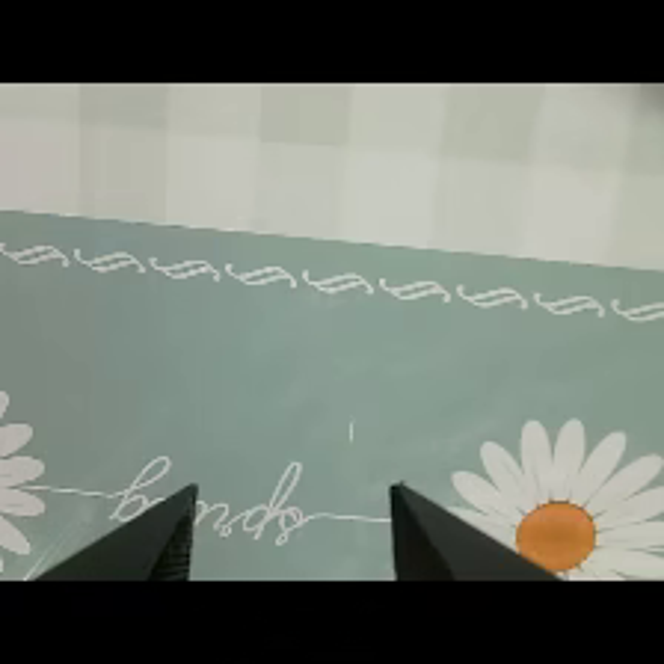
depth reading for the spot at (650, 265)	320 millimetres
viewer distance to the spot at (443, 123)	306 millimetres
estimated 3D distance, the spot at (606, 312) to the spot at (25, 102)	288 millimetres
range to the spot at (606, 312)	326 millimetres
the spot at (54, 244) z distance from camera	327 millimetres
